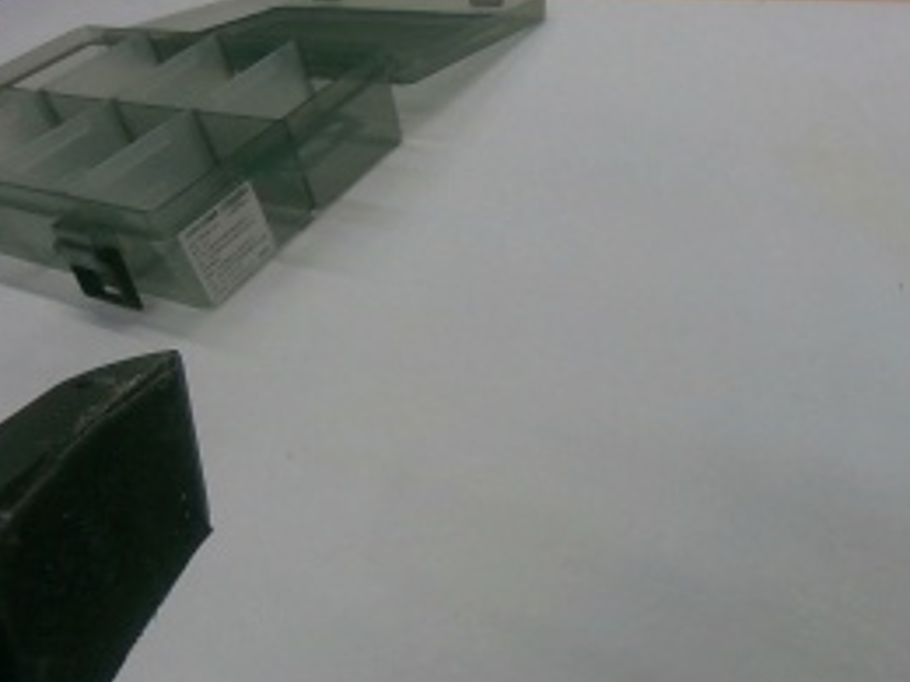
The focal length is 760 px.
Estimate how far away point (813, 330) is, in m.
0.217
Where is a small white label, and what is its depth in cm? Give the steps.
Position in the image: (229, 243)
Endpoints: (197, 267), (265, 217)
Size in pixels = √((265 − 197)² + (267 − 217)²) = 84 px
Actual size ≈ 3.1 cm
Distance from the camera = focal length × actual size / size in pixels = 760 × 3.1 / 84 = 28.0 cm
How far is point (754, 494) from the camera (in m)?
0.182
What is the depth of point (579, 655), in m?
0.161
